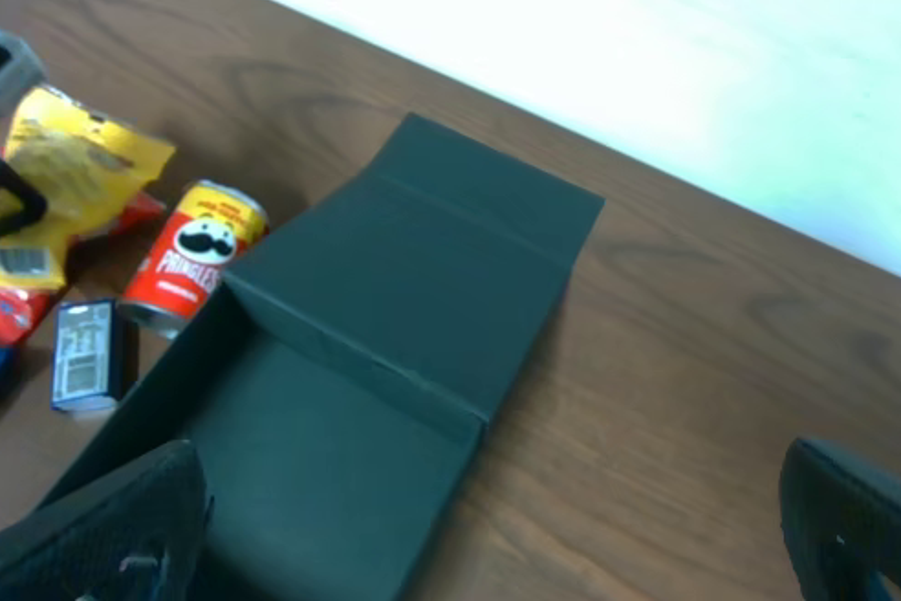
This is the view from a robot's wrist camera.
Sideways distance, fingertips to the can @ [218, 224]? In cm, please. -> 19.0 to the left
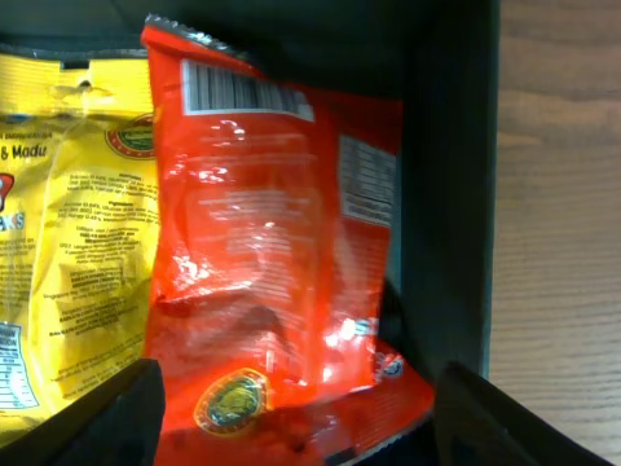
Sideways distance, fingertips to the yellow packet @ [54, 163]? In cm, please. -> 8.6 to the left
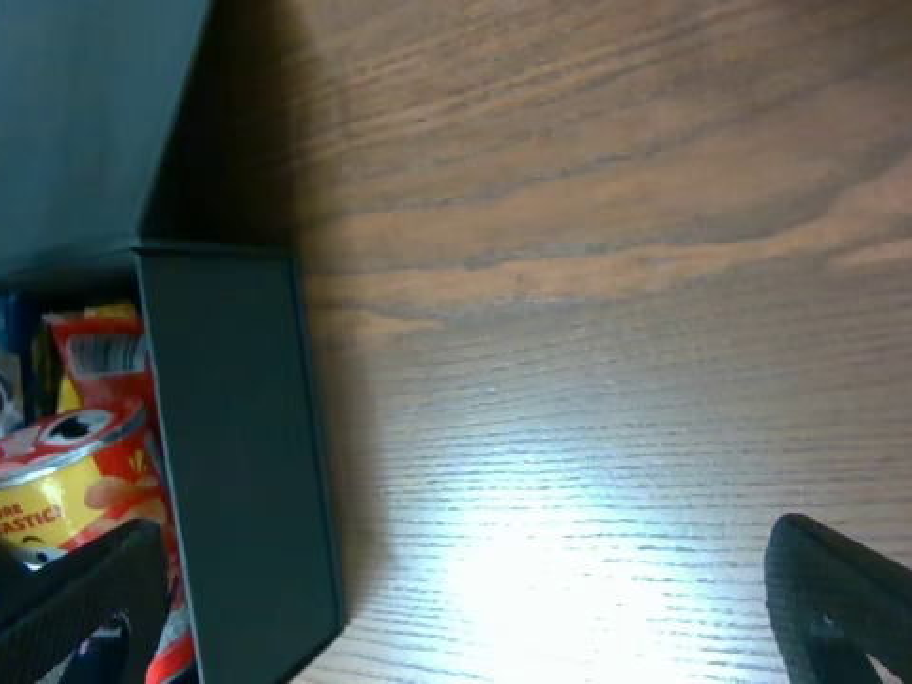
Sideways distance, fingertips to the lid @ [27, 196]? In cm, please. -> 17.8 to the left
